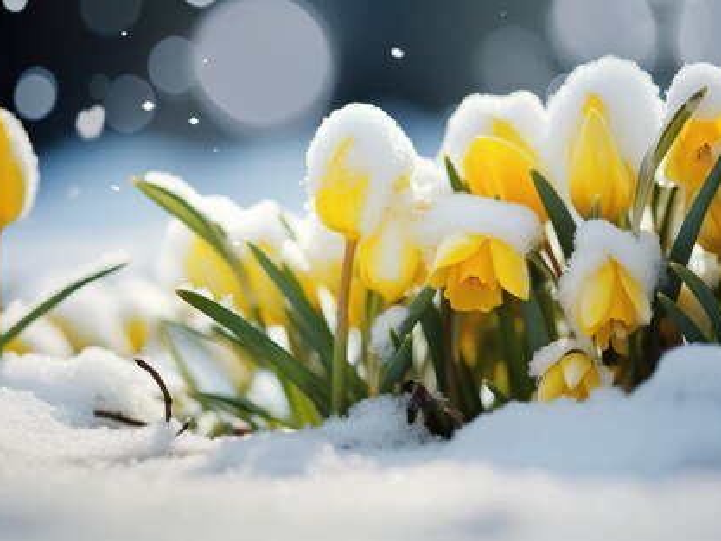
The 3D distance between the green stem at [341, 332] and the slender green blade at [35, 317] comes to 15.2 centimetres.
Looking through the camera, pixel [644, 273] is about 57.1 centimetres away.
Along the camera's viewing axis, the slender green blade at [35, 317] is 67.6 centimetres out.
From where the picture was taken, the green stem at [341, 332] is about 59.7 centimetres away.
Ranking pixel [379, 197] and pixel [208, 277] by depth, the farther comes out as pixel [208, 277].
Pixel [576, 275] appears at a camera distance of 57.0 centimetres.
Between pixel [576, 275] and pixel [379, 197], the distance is 7.8 centimetres.
